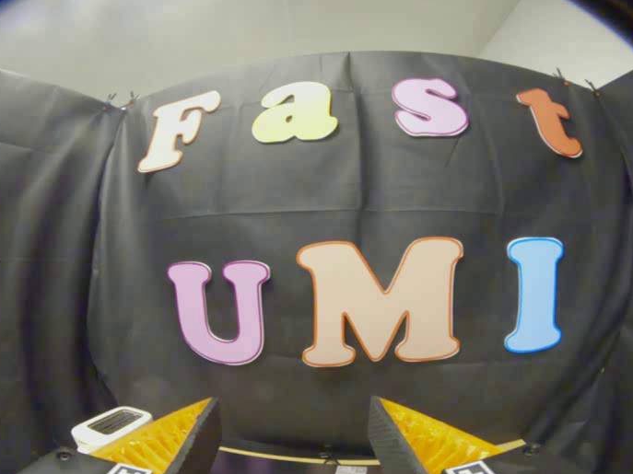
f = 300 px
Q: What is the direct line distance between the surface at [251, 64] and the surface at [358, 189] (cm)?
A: 65 centimeters
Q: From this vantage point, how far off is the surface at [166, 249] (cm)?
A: 77 centimeters
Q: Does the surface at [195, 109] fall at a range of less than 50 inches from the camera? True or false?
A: True
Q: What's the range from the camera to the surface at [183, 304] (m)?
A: 0.74 meters
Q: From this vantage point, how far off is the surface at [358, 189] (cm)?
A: 70 centimeters
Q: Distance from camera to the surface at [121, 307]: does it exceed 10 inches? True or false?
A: True
